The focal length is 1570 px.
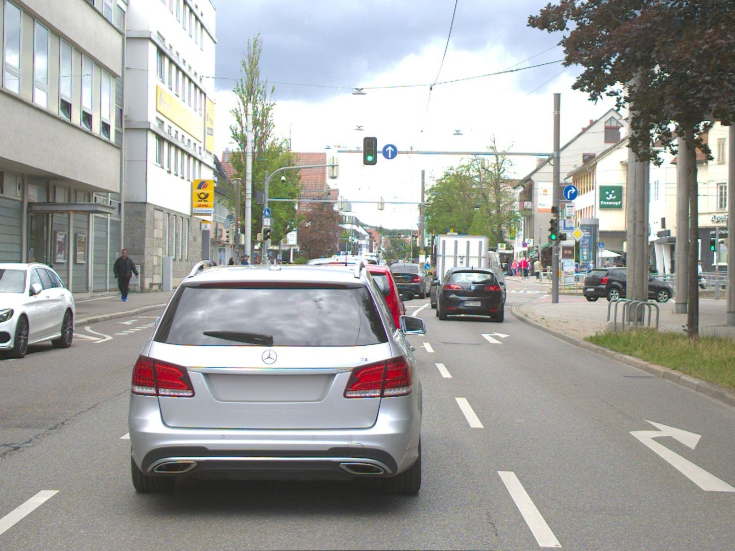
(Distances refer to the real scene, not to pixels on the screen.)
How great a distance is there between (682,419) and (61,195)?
111 feet

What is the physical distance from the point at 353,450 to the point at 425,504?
116cm

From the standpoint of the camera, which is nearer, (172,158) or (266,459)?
(266,459)

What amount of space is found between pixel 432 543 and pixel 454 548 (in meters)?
0.16

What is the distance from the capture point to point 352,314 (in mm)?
9005

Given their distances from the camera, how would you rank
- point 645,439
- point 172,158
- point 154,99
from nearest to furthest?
point 645,439
point 154,99
point 172,158

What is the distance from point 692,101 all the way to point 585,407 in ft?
31.7

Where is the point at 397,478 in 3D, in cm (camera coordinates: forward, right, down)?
(896, 17, 115)

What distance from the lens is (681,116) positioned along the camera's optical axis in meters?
25.3

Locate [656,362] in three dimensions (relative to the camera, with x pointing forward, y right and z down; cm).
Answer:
(2369, 435, 131)

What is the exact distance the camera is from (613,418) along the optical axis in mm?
15900

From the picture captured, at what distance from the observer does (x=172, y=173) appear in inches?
2532

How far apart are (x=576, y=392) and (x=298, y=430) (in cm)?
1045

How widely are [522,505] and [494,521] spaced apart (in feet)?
2.32

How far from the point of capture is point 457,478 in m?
11.1

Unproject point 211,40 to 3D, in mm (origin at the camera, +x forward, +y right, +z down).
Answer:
(77582, -7694, -11505)

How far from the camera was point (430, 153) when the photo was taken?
58409mm

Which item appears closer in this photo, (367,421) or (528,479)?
(367,421)

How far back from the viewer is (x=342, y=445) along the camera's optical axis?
349 inches

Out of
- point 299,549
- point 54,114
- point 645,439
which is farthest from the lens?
point 54,114

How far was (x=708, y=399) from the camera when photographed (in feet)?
60.9

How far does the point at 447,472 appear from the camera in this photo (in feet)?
37.6

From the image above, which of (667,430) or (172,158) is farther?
(172,158)
